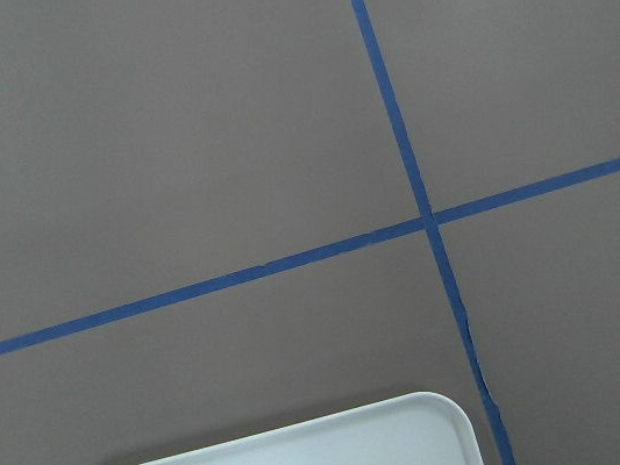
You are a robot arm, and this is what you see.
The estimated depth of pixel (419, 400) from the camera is 40 centimeters.
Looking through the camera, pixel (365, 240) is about 42 centimeters away.
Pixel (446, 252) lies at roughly 42 centimeters from the camera.
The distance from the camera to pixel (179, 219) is 43 centimeters.
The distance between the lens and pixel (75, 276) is 43 centimeters.
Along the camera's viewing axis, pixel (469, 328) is 41 centimeters out.
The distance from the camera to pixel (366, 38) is 44 centimeters.
